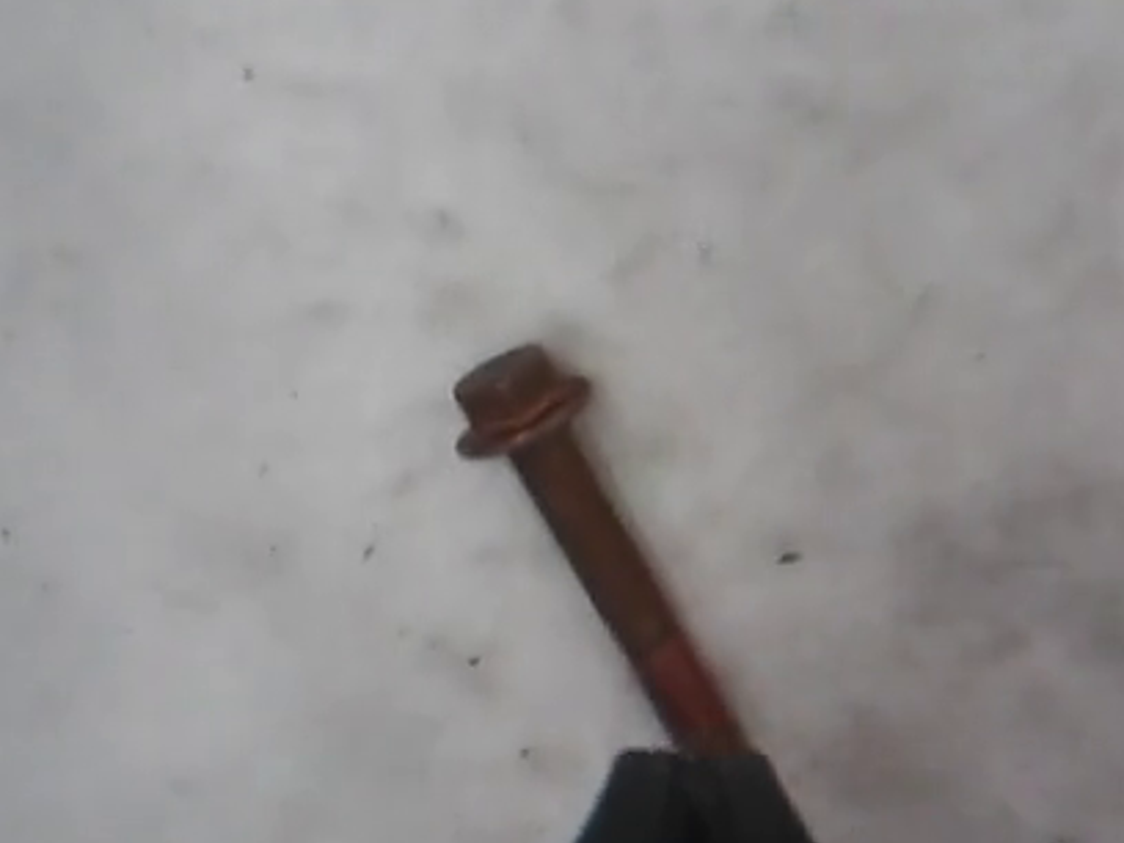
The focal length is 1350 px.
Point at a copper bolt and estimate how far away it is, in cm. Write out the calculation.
Pixel: (519, 398)
Endpoints: (497, 356), (648, 699)
Size in the image = sqrt((648 - 497)^2 + (699 - 356)^2) = 375 px
Real size: about 5.5 cm
Distance = focal length * real size / size in the image = 1350 * 5.5 / 375 = 19.8 cm
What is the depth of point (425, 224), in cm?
18.6
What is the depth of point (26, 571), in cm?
20.0
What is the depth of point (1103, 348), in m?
0.191
